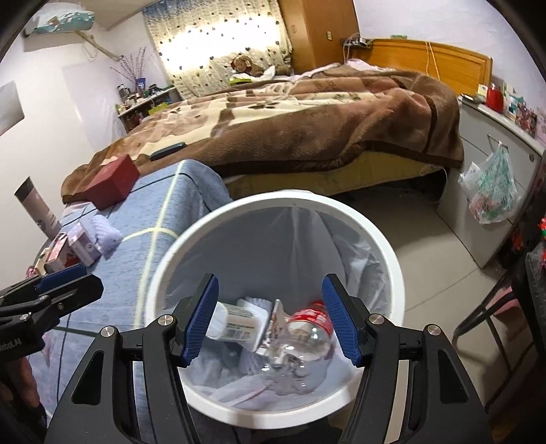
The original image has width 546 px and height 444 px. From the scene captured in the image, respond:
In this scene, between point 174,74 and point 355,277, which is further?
point 174,74

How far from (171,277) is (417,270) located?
80.2cm

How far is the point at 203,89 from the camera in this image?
2.111 metres

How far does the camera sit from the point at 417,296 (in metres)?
0.569

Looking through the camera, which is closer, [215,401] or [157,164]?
[215,401]

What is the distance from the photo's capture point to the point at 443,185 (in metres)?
0.709

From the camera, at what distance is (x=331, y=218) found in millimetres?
228

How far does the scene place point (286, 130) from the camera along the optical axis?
21.93 inches

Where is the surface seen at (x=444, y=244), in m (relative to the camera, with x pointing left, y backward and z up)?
(-0.755, -0.664, -0.075)

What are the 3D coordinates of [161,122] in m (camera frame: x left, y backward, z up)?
(0.669, -1.090, 0.662)

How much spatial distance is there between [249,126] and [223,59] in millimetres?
2230

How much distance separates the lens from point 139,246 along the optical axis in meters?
0.248

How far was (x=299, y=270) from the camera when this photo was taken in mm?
286

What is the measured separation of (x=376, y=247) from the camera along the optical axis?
17.6cm

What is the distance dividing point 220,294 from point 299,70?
8.229 ft

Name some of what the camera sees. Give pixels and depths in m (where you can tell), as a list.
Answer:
- white yogurt cup [235, 323]: 0.225 m
- clear cola bottle [307, 328]
- hanging plastic bag [491, 191]
- grey tumbler [38, 208]
- white trash bin [382, 246]: 0.171 m

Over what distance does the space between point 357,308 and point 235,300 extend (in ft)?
0.775

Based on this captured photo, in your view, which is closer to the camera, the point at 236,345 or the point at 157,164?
the point at 236,345
